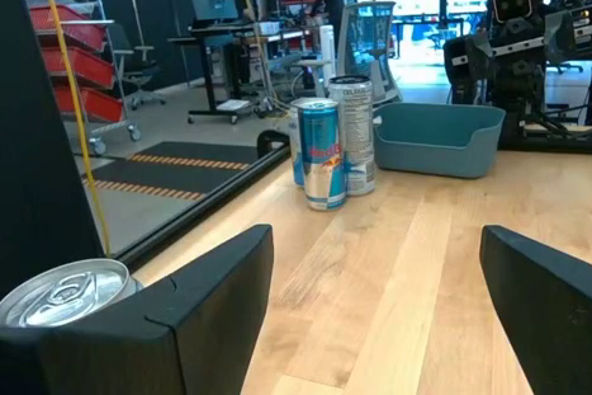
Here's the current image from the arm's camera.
- Does the blue can at column 317, row 109 appear on the left or right relative to the tool tip?
- left
- Does the blue-marked silver soda can at column 86, row 285 appear on the left or right relative to the tool tip?
- left
- How far above or below the gripper's pointing line is the blue-marked silver soda can at column 86, row 285 in the wrist camera image?
- 6.6 cm down
